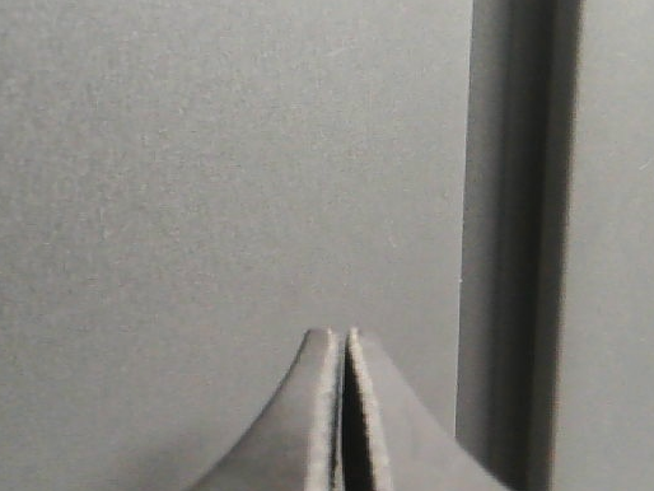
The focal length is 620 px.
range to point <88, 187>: 16.7 centimetres
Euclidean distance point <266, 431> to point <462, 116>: 18.2 centimetres
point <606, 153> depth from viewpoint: 25.7 centimetres
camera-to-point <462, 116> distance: 24.0 centimetres
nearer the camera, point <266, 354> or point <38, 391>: point <38, 391>
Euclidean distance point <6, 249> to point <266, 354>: 8.8 centimetres
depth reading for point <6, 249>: 15.7 centimetres
